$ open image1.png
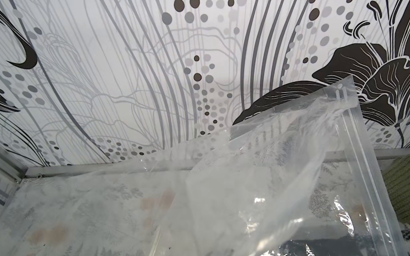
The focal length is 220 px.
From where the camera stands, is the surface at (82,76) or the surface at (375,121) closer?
the surface at (82,76)
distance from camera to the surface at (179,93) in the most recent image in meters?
roughly 0.424 meters
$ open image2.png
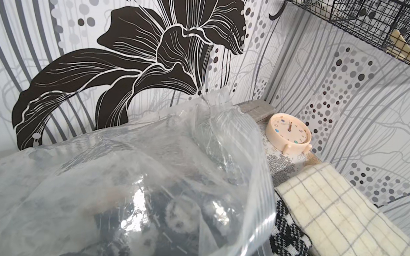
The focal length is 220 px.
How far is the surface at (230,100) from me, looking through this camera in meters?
roughly 0.688 meters
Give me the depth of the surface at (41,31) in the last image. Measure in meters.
roughly 0.343 meters
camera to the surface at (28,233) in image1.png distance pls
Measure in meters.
roughly 0.461 meters
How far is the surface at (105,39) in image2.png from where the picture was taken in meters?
roughly 0.397 meters
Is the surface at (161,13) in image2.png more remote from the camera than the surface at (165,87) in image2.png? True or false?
false
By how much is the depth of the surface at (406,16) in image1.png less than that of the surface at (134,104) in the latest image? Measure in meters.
0.183 meters
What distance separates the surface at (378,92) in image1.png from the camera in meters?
roughly 0.423 meters
